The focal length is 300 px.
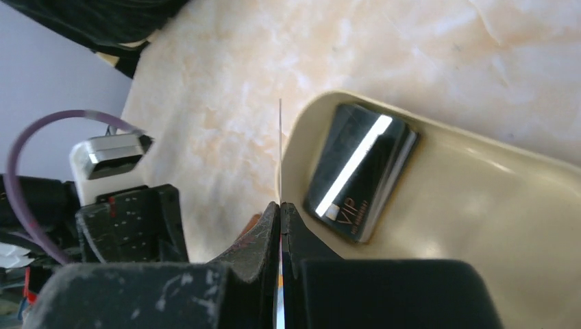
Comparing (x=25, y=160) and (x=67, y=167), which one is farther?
(x=67, y=167)

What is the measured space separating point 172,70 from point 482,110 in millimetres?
455

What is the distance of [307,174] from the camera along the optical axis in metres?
0.249

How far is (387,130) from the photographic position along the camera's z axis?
192 mm

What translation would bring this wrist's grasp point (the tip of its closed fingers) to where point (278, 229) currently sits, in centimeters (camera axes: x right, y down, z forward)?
(-0.1, 0.3, -3.9)

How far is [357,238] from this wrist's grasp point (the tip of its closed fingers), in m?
0.076

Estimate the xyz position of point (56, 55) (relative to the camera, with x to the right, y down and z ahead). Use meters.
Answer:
(-0.452, -0.215, 0.564)

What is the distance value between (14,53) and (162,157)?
347 mm

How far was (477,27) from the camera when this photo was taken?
183 millimetres

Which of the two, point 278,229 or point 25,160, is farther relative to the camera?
point 25,160

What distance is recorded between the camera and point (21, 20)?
51.0cm

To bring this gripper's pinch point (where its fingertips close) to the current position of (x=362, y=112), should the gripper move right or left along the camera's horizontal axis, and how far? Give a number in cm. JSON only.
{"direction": "right", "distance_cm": 5.3}

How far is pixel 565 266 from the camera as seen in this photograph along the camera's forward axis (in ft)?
0.484

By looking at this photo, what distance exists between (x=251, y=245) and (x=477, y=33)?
191 millimetres

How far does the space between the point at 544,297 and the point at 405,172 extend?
0.319 feet

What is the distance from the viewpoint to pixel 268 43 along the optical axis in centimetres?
32.3

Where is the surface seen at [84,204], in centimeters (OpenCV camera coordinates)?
(-18.7, 3.5, 26.6)

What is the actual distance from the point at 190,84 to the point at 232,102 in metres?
0.122

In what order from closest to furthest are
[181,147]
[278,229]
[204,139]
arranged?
[278,229] → [204,139] → [181,147]

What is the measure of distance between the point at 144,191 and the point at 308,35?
0.220 metres

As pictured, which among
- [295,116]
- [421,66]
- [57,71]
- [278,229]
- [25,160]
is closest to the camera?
[278,229]

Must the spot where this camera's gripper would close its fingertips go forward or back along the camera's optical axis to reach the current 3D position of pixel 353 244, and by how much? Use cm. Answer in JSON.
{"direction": "forward", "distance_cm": 6.4}

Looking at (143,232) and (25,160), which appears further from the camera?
(25,160)

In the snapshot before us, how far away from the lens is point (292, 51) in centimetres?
29.6

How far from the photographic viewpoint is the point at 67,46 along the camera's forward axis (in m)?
0.566

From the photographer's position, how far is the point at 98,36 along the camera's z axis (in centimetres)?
48.6

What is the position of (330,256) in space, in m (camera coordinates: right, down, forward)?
(0.011, 0.025, 0.082)
